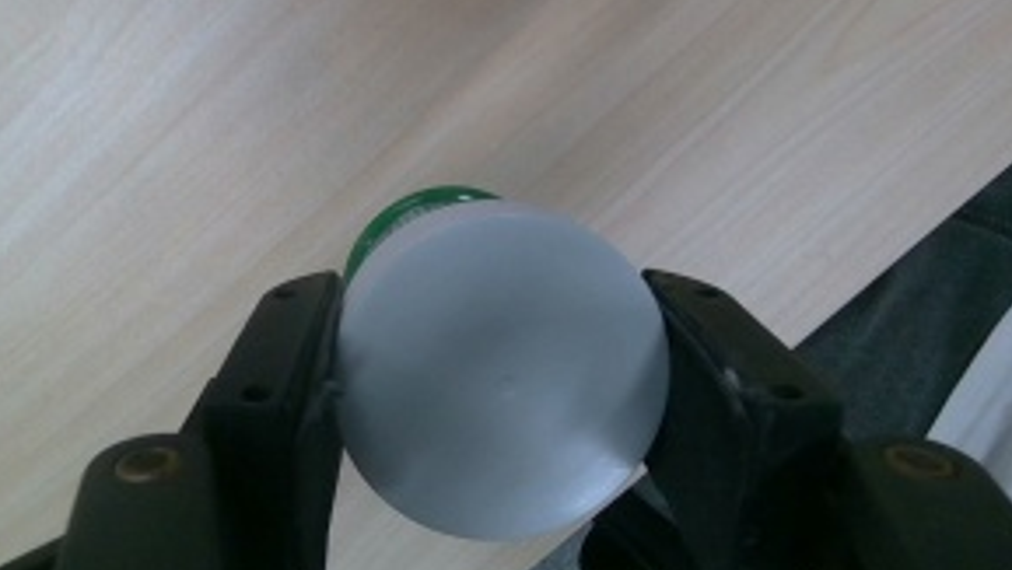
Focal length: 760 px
Check whether the width of the round white-capped bottle seen at x=498, y=372 is under 20 millimetres. Write 1 for yes and 0 for no. 0
Tell me the distance between the camera and the round white-capped bottle seen at x=498, y=372. I need it in mm. Roughly 90 millimetres
